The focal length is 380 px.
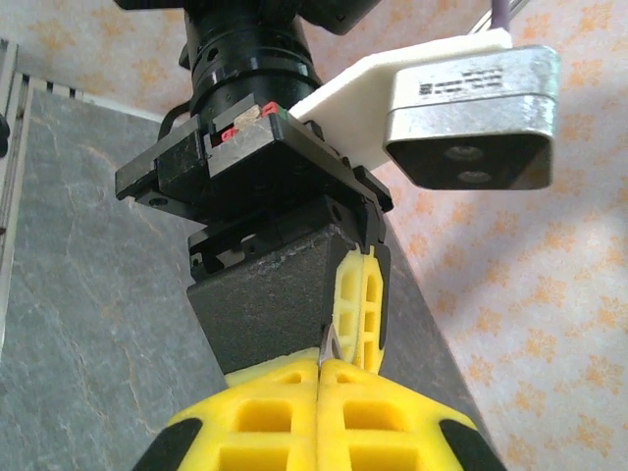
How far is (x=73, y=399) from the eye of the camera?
1.196 feet

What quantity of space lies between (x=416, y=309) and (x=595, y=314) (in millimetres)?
300

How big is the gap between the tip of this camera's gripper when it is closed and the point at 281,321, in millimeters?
24

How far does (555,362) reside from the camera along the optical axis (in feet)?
2.073

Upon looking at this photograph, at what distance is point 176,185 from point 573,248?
2.297 feet

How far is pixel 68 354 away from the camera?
1.257 ft

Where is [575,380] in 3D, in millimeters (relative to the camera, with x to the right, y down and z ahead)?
(412, 237, 608)

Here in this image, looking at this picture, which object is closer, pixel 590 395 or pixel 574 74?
pixel 590 395

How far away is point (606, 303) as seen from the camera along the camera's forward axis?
0.591 m

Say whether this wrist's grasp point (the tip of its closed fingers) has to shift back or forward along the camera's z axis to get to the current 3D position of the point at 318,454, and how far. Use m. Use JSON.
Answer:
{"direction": "back", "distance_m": 0.037}

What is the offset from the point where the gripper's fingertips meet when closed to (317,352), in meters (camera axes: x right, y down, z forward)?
(-0.001, -0.002, 0.012)

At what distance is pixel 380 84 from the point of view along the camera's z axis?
4.52 inches

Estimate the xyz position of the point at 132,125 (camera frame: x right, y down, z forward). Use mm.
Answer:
(-300, -174, 619)

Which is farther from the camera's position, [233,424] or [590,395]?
[590,395]

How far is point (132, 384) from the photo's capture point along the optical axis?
15.83 inches

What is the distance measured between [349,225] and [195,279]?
0.060 meters

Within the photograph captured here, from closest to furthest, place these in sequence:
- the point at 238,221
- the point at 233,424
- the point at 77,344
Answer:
the point at 233,424 < the point at 238,221 < the point at 77,344

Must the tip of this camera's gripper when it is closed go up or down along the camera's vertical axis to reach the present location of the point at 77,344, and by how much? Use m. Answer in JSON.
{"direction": "down", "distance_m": 0.081}

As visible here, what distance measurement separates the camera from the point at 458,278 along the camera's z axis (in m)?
0.780

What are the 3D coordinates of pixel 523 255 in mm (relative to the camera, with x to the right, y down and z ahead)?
(373, 42, 692)

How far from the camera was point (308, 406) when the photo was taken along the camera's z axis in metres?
0.068

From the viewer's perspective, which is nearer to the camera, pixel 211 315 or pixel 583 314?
pixel 211 315

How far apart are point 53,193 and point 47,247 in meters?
0.080

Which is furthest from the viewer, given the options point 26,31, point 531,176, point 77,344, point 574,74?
point 574,74

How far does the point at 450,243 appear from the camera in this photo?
803 millimetres

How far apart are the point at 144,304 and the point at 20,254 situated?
139mm
